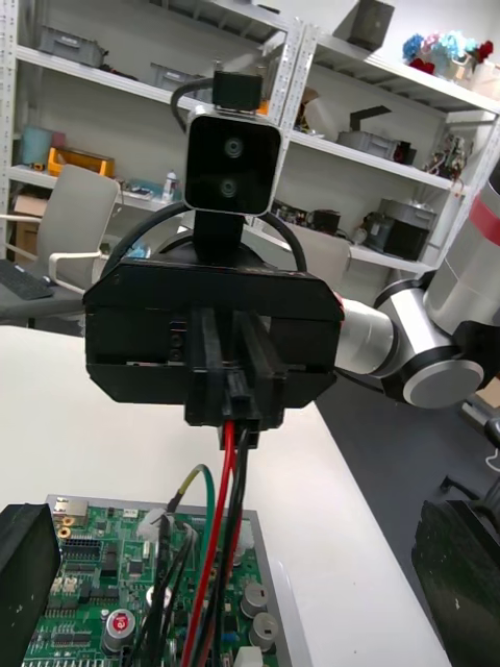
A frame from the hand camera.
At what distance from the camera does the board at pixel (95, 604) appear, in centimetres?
Roughly 27.9 cm.
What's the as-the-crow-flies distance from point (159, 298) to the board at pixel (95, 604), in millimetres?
About 234 mm.
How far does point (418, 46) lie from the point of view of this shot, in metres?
Maybe 2.284 m.
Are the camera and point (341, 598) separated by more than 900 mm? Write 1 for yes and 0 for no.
0
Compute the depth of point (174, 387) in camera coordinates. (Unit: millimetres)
Maybe 195 mm.
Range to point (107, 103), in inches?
Somewhere near 95.1 in.
